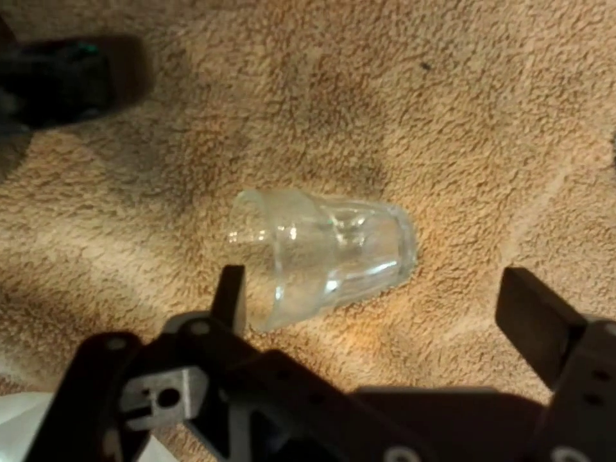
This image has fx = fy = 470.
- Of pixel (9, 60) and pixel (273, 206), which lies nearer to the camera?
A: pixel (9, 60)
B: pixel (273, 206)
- A
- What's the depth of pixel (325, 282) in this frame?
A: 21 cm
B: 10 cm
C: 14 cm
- A
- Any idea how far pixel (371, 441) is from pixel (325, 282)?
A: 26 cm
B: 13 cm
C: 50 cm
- B
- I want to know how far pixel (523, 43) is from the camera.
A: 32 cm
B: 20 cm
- B
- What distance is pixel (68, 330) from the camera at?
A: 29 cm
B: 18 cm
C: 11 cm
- B
